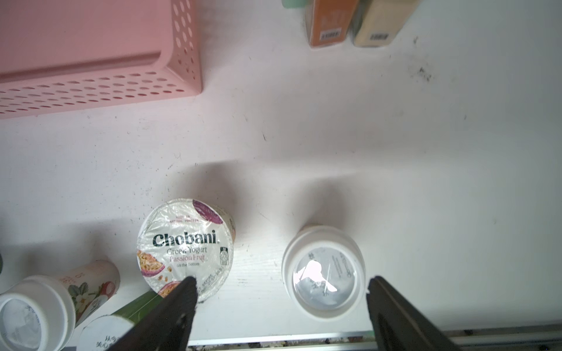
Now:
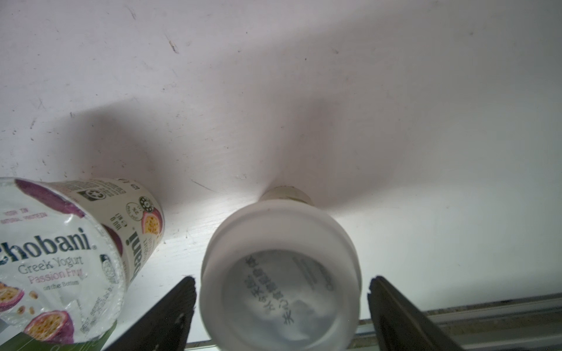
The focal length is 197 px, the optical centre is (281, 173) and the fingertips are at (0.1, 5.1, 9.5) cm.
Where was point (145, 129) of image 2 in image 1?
[237, 178]
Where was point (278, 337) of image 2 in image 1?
[320, 303]
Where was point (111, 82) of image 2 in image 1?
[225, 150]
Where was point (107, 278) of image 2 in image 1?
[220, 262]
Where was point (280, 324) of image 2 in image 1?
[321, 296]
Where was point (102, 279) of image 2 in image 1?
[217, 262]
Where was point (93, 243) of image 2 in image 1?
[218, 239]
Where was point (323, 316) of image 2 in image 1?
[344, 292]
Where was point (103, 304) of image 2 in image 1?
[213, 279]
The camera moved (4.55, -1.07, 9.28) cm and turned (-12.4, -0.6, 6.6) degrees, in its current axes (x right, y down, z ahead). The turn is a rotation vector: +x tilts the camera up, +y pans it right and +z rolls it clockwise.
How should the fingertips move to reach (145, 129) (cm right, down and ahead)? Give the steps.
In image 1: (237, 178)
Lens distortion: small
Corrected for the turn = (237, 178) rotated by (12.4, 0.6, -6.6) degrees = (237, 140)
Disparity in x = 237 - 145 = 92 px
Pixels from centre = 237 - 281 = -44 px
Depth = (focal length × move right - pixels from centre × move ahead) / disparity = (197 × 4.55 - (-44) × 9.28) / 92 = (896.35 - (-408.32)) / 92 = 1304.67 / 92 = 14.2 cm
Right of the camera ≈ -9.9 cm
Down from the camera ≈ -3.0 cm
From the fingertips = (right, down, depth) - fingertips = (-9.9, -3.0, 14.2) - (0.1, 5.1, 9.5) = (-10.0, -8.1, 4.7) cm
Is that point where the fingertips would close? no
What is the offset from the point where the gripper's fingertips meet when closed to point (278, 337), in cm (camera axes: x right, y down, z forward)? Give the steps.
In image 1: (320, 303)
Lens distortion: small
Corrected for the turn = (320, 303) rotated by (12.4, 0.6, -6.6) degrees = (329, 244)
Disparity in y = 244 - 337 = -93 px
Pixels from centre = 244 - 173 = 71 px
Depth = (focal length × move down - pixels from centre × move ahead) / disparity = (197 × (-1.07) - 71 × 9.28) / (-93) = (-210.79 - 658.88) / (-93) = -869.67 / (-93) = 9.4 cm
Right of the camera ≈ -0.1 cm
Down from the camera ≈ 7.3 cm
From the fingertips = (right, down, depth) - fingertips = (-0.1, 7.3, 9.4) - (0.1, 5.1, 9.5) = (-0.2, 2.2, -0.1) cm
Is that point where the fingertips would close? no
